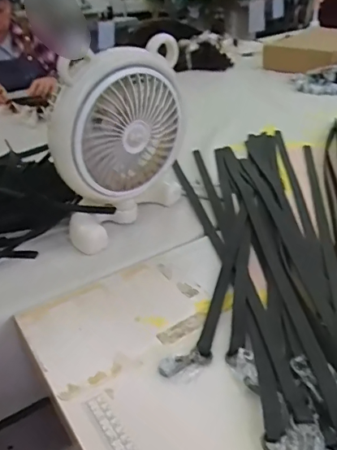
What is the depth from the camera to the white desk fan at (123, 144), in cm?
69.9
